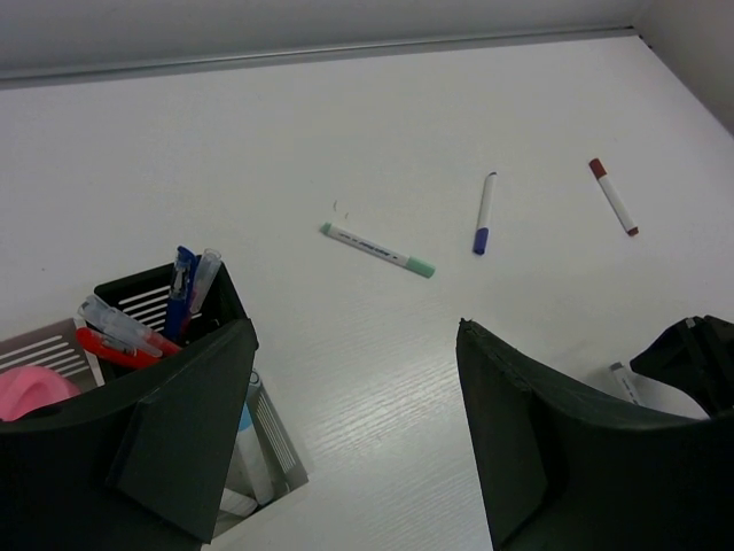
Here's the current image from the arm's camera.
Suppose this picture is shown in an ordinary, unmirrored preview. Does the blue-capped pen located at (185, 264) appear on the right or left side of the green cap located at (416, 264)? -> Left
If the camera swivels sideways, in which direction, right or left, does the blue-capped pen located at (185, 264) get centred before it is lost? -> Left
